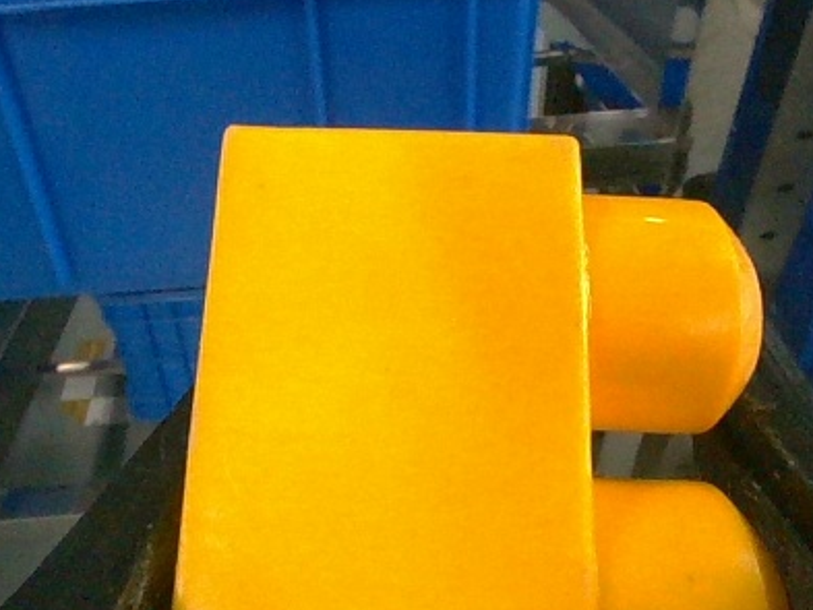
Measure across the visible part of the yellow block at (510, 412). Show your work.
Physical size ≈ 5.3 cm
Edge pixels: (193, 412), (727, 412)
Size in pixels = 727 - 193 = 534 px
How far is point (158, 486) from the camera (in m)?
0.072
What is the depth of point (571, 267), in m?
0.078
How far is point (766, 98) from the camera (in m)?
0.579
